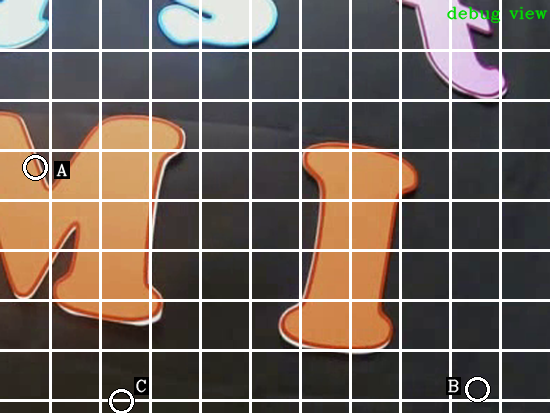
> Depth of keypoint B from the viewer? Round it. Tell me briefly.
It's roughly 55 centimetres from the lens.
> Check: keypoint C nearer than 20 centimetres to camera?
No.
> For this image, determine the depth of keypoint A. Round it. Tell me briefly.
Maybe 56 centimetres.
